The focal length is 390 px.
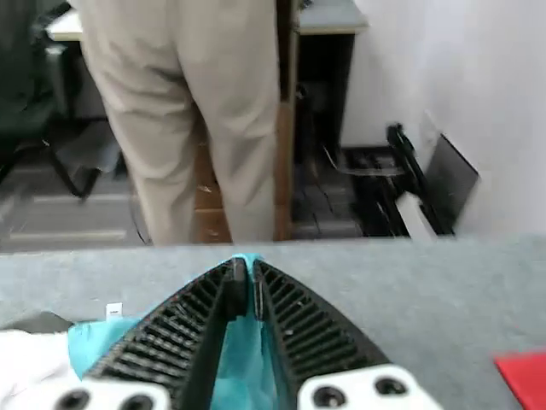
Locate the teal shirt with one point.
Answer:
[243,363]

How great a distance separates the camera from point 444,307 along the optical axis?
472 millimetres

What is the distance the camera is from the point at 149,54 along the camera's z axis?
2.076ft

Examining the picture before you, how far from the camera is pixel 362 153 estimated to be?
1.636m

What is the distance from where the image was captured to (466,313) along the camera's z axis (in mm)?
463

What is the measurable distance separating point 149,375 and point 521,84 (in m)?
0.962

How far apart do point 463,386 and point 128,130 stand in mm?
666

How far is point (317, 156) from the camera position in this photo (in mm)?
1791

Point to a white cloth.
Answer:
[26,368]

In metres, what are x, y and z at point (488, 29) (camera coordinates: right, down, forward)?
(0.511, -0.389, 0.881)

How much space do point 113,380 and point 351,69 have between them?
1.515 m

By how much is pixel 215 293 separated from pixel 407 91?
1.326m

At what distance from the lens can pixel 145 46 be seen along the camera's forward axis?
0.623 metres

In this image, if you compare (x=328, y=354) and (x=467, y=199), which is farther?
(x=467, y=199)

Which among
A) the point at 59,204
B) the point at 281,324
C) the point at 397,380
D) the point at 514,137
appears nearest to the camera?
the point at 397,380

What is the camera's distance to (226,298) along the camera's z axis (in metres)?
0.116

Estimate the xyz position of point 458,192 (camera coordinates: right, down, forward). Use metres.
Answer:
(0.545, -0.024, 1.085)

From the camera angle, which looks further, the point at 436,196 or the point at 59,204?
the point at 59,204

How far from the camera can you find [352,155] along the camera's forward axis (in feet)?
5.398
